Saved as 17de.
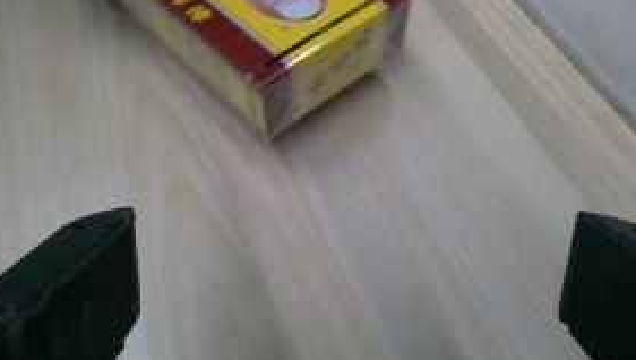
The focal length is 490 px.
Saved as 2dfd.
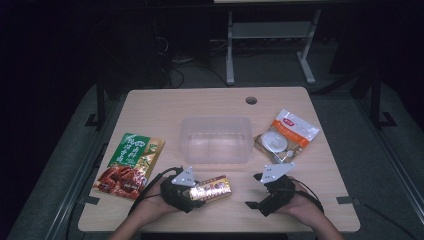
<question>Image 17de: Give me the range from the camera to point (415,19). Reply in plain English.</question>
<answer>In camera coordinates, point (415,19) has a depth of 19.4 cm.</answer>
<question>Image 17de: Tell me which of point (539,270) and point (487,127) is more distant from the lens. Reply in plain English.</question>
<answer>Comparing point (539,270) with point (487,127), the object at greater depth is point (487,127).</answer>
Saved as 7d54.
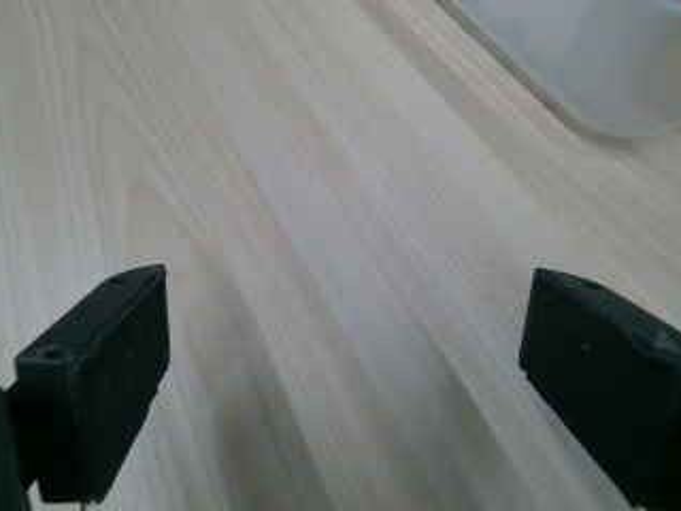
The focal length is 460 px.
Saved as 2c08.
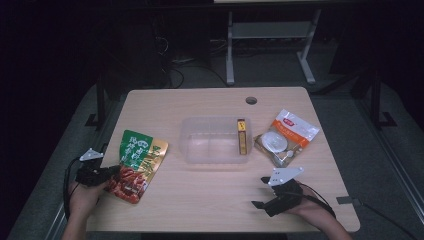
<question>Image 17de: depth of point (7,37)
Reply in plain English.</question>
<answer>The depth of point (7,37) is 19.5 cm.</answer>
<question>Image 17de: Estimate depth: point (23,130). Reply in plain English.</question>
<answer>Point (23,130) sits 17.1 cm from the camera.</answer>
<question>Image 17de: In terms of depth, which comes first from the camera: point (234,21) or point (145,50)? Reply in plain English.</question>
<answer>In the depth comparison of point (234,21) and point (145,50), the closer one is point (234,21).</answer>
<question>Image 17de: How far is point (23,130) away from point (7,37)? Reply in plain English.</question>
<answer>Point (7,37) lies at a distance from point (23,130) of about 5.1 cm.</answer>
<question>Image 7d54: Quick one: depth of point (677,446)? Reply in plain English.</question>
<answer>The range from the camera to point (677,446) is 6.4 cm.</answer>
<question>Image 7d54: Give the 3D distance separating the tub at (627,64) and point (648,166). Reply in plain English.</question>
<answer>Taking depth into account, the tub at (627,64) and point (648,166) are 4.1 cm apart.</answer>
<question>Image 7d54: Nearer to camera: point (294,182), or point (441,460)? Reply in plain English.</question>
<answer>Of point (294,182) and point (441,460), nearest the camera position is point (441,460).</answer>
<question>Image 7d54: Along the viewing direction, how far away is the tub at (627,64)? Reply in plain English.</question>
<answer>The range from the camera to the tub at (627,64) is 13.8 cm.</answer>
